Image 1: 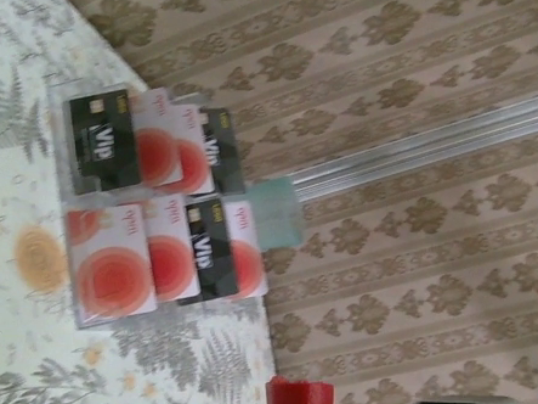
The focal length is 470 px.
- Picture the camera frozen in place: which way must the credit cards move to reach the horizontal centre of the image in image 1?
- Right.
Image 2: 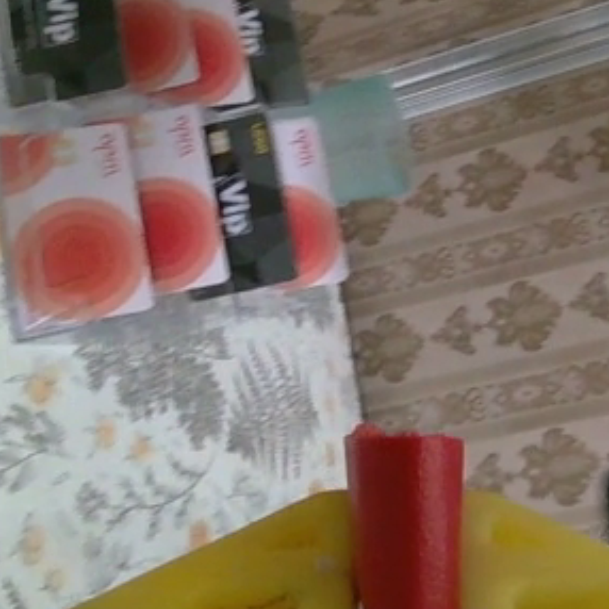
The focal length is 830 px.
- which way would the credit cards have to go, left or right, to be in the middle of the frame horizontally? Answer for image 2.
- Right.
